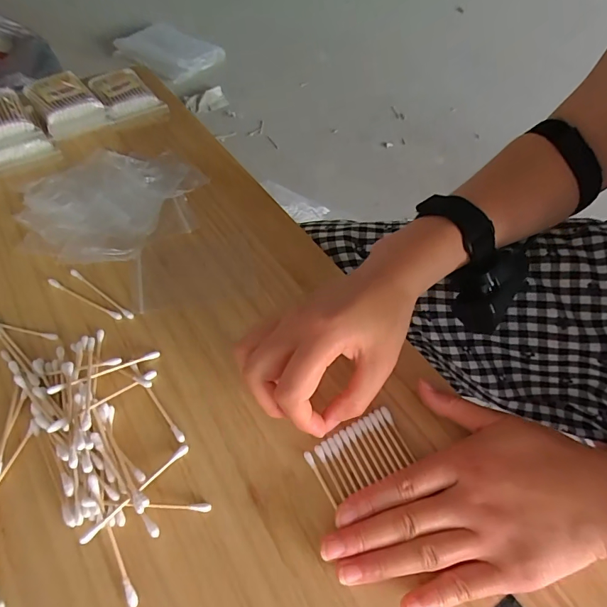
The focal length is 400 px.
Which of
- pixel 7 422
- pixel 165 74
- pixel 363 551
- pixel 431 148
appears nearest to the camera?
pixel 363 551

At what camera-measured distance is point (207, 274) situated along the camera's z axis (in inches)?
13.24

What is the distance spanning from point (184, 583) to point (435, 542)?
0.457 feet

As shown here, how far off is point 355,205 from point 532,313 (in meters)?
1.288

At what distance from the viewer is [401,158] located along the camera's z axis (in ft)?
4.622

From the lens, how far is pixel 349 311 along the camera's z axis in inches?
9.19

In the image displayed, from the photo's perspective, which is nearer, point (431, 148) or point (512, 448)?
point (512, 448)

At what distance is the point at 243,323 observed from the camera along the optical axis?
31.0cm

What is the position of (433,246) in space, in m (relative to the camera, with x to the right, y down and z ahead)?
(0.090, -0.040, 0.277)

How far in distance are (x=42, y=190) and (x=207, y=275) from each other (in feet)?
0.601

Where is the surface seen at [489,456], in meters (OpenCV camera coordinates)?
(0.110, 0.091, 0.237)

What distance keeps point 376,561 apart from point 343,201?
4.668 feet

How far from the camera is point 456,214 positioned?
291mm

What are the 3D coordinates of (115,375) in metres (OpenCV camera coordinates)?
(-0.129, 0.050, 0.272)

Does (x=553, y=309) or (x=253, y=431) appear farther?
(x=553, y=309)

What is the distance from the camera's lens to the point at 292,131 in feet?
5.132

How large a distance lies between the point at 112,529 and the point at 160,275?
18.5cm

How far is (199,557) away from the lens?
8.85 inches

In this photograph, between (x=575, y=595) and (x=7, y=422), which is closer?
(x=575, y=595)

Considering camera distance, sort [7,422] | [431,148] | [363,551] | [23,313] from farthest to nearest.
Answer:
[431,148] > [23,313] > [7,422] > [363,551]

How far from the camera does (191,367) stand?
11.29 inches

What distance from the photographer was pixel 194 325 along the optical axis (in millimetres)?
308

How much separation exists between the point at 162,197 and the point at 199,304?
126mm
